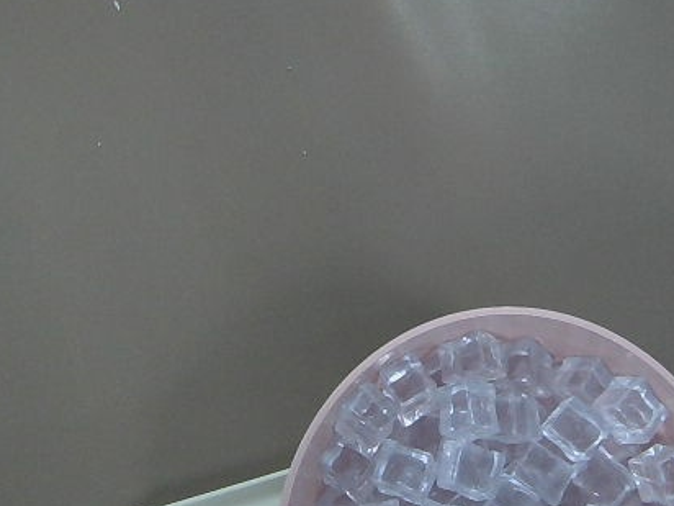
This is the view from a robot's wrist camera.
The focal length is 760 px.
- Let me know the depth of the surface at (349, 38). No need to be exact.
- roughly 19 in
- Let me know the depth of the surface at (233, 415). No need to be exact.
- roughly 17 in
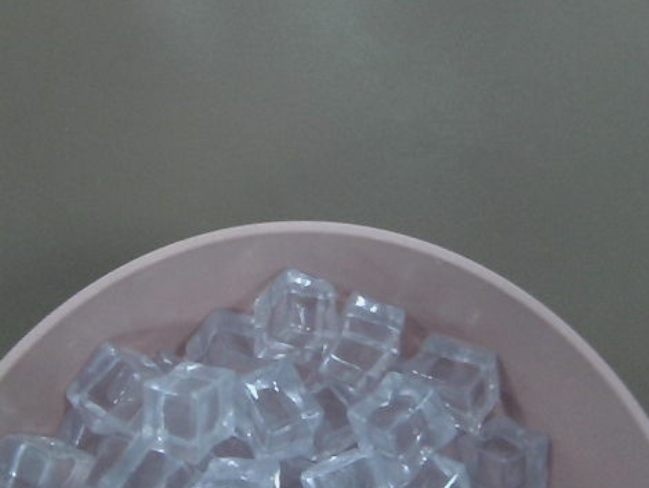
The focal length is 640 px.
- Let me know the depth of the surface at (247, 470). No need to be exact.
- roughly 8 in
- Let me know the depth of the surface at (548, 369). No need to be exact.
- roughly 8 in
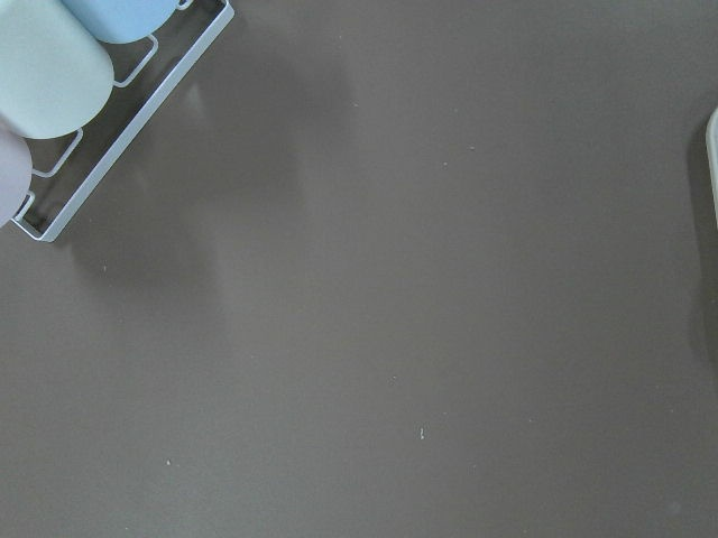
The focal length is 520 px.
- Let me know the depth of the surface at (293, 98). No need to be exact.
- roughly 15 in
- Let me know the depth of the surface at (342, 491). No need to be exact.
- roughly 15 in
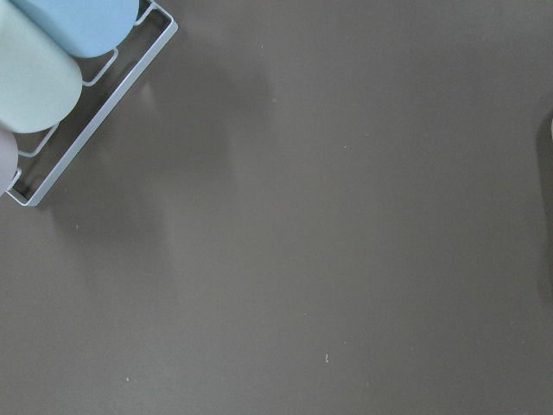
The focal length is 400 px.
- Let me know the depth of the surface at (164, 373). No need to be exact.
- roughly 15 in
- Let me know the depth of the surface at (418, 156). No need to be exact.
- roughly 14 in
